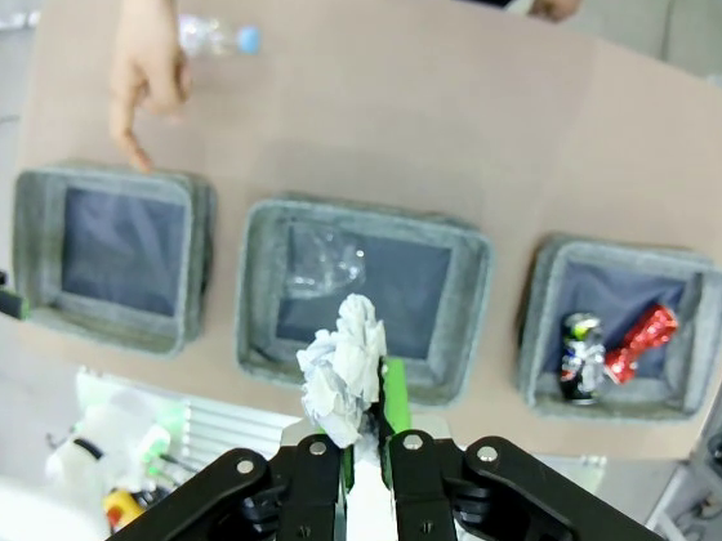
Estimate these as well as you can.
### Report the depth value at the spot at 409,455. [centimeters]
approximately 10.1 cm

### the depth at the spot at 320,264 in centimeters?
approximately 55.5 cm

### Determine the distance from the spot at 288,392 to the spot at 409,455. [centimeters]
approximately 56.9 cm

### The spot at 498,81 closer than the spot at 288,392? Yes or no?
yes

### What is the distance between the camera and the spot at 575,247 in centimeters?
approximately 52.1 cm

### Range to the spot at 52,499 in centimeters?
approximately 48.5 cm

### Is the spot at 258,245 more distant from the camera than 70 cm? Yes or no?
no

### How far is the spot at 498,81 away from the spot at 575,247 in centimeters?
approximately 23.0 cm

